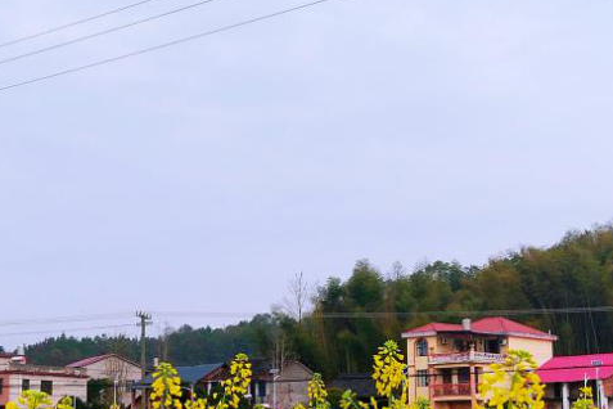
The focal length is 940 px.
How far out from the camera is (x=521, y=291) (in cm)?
7259

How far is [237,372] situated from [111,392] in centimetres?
5351

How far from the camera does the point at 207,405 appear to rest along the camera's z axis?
7516mm

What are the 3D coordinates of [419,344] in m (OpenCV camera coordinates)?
(6.44, 8.14, 55.59)

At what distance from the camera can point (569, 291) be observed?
7191cm

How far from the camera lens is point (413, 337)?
5515cm

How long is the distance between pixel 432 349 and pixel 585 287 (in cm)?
2078

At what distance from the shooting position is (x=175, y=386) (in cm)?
607

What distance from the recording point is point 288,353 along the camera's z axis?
2656 inches

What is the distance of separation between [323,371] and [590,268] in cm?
2035

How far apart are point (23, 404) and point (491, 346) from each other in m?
57.4

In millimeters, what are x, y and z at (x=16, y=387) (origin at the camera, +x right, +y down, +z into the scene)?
(-20566, 13012, 64351)

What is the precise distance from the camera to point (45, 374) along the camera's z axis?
65.7 metres

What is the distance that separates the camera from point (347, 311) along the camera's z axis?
7228 centimetres

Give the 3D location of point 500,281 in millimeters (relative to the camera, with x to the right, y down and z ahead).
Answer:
(14216, 5815, 72557)

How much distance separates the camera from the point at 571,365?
178 feet

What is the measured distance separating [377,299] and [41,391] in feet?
230
